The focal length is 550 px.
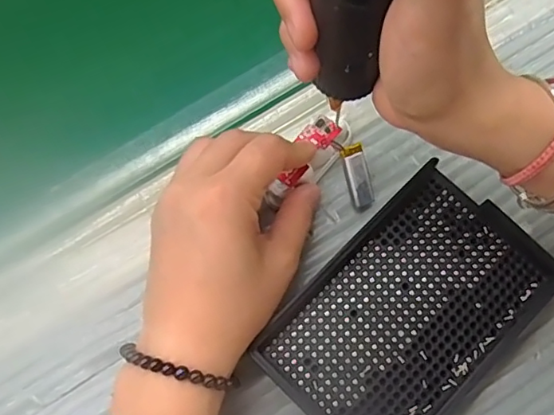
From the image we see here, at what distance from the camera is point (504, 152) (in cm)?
21.9

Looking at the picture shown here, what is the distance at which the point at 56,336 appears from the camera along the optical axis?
291mm

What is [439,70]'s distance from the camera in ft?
0.601

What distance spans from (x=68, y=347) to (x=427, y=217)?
0.197 m

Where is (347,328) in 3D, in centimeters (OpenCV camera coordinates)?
(3.6, 6.1, 27.2)

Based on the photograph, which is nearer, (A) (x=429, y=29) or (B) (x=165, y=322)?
(A) (x=429, y=29)

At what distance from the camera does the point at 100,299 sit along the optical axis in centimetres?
29.9

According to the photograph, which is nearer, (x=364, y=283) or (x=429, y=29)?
(x=429, y=29)

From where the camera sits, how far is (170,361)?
0.771 feet

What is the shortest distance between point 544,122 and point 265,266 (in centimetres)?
13.3

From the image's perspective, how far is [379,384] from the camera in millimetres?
263

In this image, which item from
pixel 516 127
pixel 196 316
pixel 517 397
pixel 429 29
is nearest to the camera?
pixel 429 29

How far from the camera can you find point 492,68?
0.673 feet

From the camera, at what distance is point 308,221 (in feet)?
0.930

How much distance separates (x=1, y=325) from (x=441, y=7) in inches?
10.25

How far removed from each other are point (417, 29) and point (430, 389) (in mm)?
172

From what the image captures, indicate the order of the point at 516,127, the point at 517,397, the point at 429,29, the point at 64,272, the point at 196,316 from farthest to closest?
the point at 64,272, the point at 517,397, the point at 196,316, the point at 516,127, the point at 429,29

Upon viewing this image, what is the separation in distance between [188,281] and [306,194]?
0.275ft

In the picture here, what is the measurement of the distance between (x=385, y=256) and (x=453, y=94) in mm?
109

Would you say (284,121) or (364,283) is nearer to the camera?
(364,283)

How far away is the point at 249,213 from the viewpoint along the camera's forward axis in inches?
9.54

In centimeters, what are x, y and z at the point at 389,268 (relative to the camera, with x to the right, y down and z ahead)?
(5.8, 3.1, 27.8)

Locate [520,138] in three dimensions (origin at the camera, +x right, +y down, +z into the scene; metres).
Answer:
(0.097, -0.027, 0.212)
